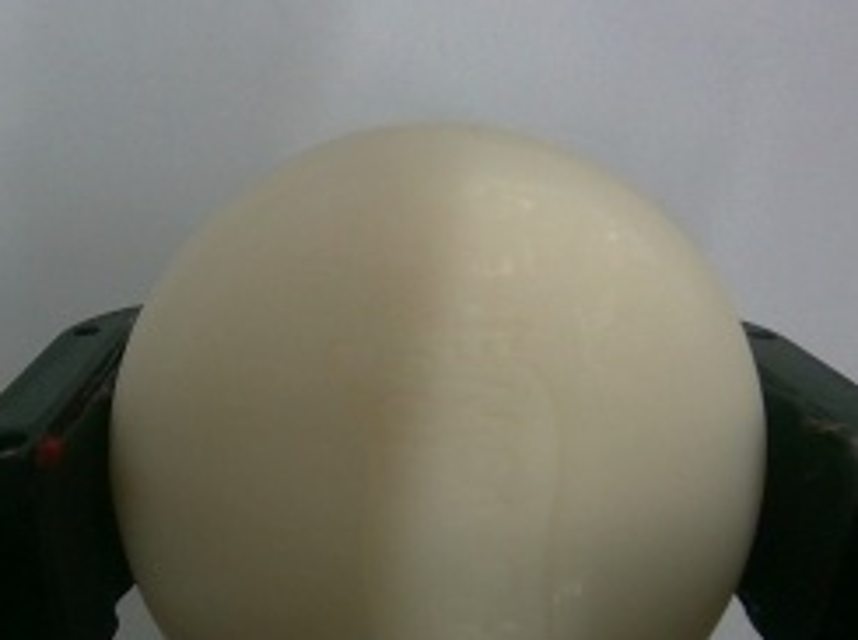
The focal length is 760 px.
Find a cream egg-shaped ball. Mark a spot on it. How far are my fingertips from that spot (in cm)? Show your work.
Where the fingertips would meet: at (408, 386), depth ~ 11.4 cm
Cream egg-shaped ball: at (439, 428), depth ~ 6.7 cm
Forward = object depth - fingertip depth = 6.7 - 11.4 = -4.7 cm
Right of the fingertips ~ -0.1 cm
Down from the fingertips ~ 0.1 cm
Straight-line distance = sqrt(forward**2 + right**2 + down**2) = sqrt((-4.7)**2 + (-0.1)**2 + 0.1**2) = 4.7 cm
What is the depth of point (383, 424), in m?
0.07
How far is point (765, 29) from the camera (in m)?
0.11
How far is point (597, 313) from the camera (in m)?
0.07
